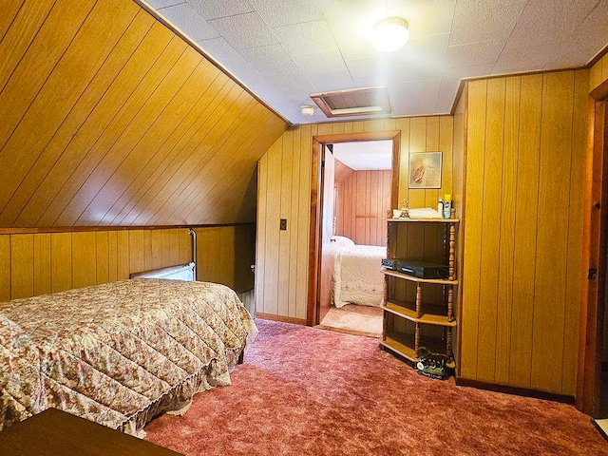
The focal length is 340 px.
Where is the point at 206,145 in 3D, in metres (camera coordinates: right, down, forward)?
(-0.84, -0.71, 2.89)

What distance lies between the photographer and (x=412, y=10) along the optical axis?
1.63m

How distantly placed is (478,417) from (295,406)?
109 cm

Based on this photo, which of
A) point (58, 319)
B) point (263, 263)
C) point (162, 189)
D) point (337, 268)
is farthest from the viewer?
point (337, 268)

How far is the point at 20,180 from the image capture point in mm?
1911

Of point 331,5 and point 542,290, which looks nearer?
point 331,5

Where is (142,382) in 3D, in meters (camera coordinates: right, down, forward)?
(-0.79, 0.76, 1.65)

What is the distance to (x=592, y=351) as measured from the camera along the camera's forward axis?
2045 millimetres

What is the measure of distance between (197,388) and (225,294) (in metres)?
0.62

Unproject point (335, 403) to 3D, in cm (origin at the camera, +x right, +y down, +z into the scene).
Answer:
(20, 110, 211)

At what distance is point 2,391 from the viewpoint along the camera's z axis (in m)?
1.17

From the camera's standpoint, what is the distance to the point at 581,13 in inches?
63.3

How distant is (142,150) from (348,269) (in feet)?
10.3

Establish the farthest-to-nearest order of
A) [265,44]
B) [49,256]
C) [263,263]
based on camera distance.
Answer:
[263,263] → [49,256] → [265,44]

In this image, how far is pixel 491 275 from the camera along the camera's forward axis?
91.7 inches

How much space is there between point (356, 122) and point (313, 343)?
2.21 metres

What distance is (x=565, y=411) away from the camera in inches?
82.0

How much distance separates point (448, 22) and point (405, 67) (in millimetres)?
520

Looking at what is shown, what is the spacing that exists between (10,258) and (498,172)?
127 inches

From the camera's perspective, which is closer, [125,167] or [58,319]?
[58,319]

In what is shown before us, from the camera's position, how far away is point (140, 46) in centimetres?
179

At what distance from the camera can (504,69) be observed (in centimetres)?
221
